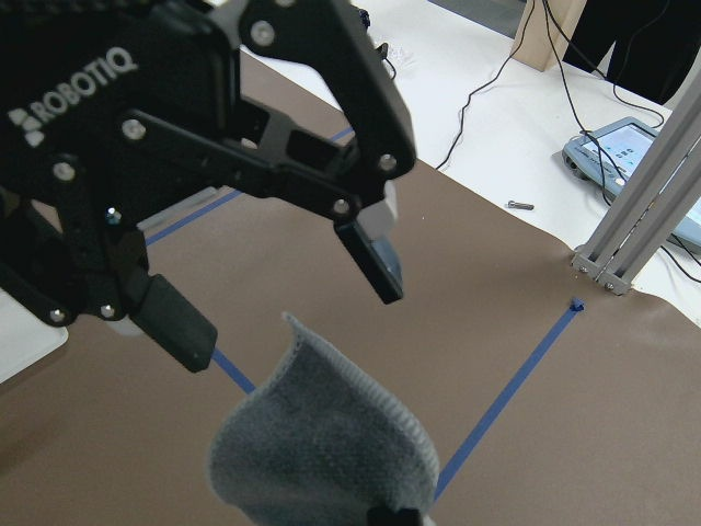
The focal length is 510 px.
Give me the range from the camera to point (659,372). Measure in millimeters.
Roughly 526 mm from the viewpoint.
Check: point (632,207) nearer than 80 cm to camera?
yes
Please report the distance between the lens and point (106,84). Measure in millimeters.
About 130 mm from the camera.
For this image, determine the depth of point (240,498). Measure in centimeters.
17.1 cm from the camera.
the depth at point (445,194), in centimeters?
About 68.3 cm from the camera.
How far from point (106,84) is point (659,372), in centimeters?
About 57.4 cm, straight-line.
